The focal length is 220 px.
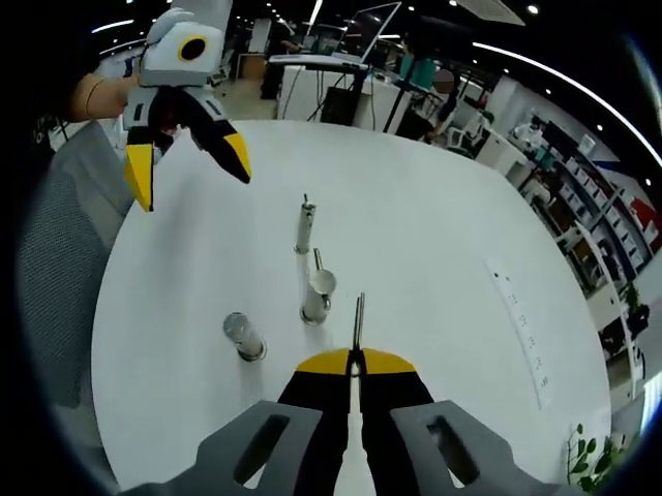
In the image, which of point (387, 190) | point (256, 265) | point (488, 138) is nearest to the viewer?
point (256, 265)

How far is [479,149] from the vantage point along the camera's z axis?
265.6 cm

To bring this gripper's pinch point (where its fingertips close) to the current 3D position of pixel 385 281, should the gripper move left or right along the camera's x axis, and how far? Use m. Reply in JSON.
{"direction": "right", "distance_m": 0.043}

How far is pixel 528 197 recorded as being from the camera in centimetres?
276.4

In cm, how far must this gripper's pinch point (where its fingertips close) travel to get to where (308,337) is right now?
7.5

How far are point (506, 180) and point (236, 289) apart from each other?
3.443 feet

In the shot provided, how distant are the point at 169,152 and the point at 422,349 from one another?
0.55 m

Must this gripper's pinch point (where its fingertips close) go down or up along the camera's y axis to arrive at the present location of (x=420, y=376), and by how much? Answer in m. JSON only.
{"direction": "down", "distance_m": 0.064}

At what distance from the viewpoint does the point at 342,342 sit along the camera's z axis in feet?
0.64

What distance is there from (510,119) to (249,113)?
17.875 ft

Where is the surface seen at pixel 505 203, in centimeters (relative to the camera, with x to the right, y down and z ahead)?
(50.6, -15.6, 54.3)

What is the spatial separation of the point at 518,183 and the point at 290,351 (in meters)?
4.09

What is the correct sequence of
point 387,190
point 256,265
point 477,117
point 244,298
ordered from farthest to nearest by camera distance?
point 477,117
point 387,190
point 256,265
point 244,298

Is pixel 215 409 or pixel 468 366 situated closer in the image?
pixel 215 409

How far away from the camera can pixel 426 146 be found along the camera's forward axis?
0.60 m

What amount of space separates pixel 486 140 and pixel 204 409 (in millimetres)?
3765

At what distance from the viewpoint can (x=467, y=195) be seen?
464 millimetres

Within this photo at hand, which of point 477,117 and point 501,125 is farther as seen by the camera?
point 501,125

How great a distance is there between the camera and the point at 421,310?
23.7cm

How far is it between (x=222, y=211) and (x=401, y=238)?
0.810ft

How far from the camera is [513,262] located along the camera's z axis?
1.168 ft

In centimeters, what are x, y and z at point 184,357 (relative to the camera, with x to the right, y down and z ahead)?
(-14.4, 9.4, 14.1)

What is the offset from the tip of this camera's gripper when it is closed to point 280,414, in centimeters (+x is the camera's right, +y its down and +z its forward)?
(-2.3, -1.4, -7.7)

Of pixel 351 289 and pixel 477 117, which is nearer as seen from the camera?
pixel 351 289

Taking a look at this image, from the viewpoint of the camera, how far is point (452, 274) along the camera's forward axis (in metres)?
0.29

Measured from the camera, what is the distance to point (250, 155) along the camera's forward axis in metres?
0.34

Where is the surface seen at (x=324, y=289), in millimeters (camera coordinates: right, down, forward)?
(-14, 26, 150)
